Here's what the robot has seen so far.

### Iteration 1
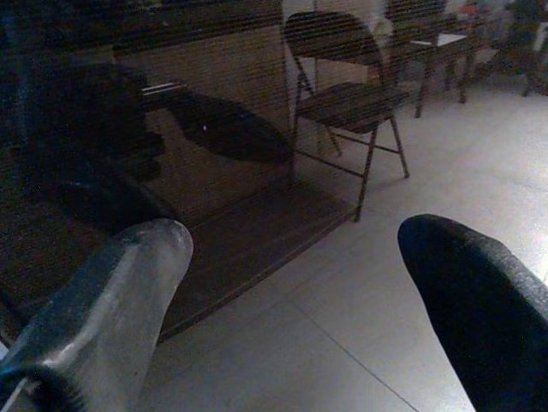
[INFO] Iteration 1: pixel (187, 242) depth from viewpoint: 4.1 inches

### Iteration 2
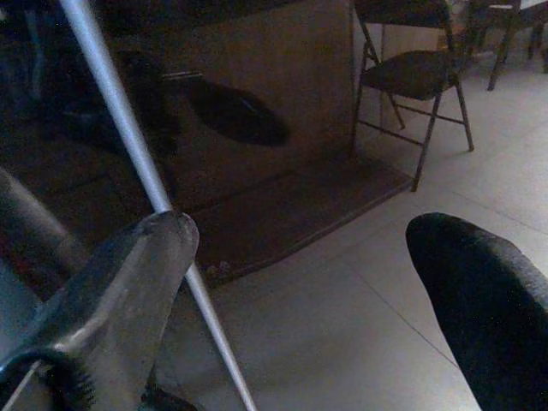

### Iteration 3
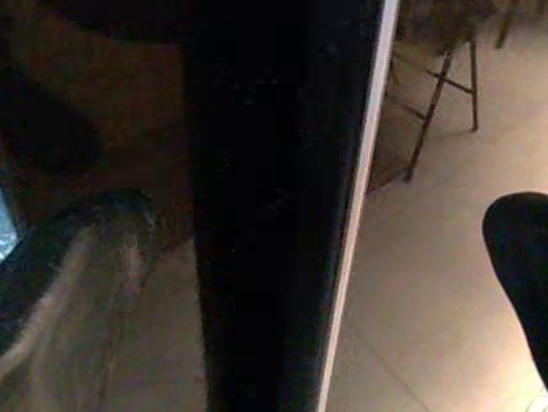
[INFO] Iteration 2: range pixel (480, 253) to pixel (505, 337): 0.6 inches
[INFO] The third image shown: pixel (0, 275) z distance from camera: 2.6 inches
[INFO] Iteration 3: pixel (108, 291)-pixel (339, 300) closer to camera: Pixel (108, 291)
